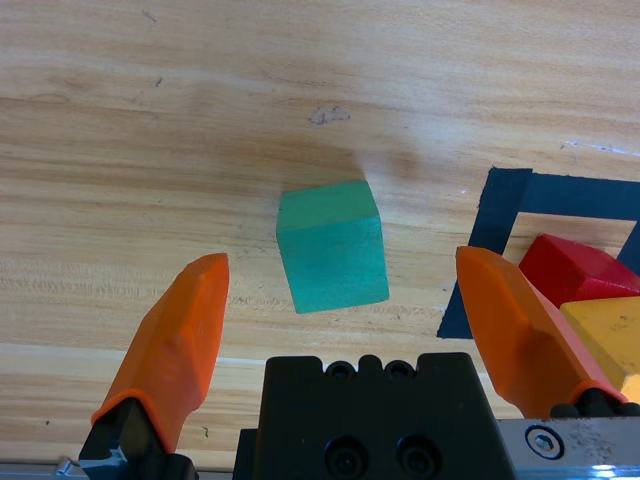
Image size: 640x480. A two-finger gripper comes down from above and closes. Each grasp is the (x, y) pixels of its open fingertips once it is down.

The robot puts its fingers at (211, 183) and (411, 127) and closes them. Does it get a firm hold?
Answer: No

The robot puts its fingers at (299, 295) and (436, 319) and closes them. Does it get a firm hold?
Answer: No

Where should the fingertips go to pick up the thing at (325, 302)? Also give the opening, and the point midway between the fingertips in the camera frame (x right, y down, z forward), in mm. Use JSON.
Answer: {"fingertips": [[265, 245], [399, 222]], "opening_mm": 63, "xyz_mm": [6, -4, 183]}

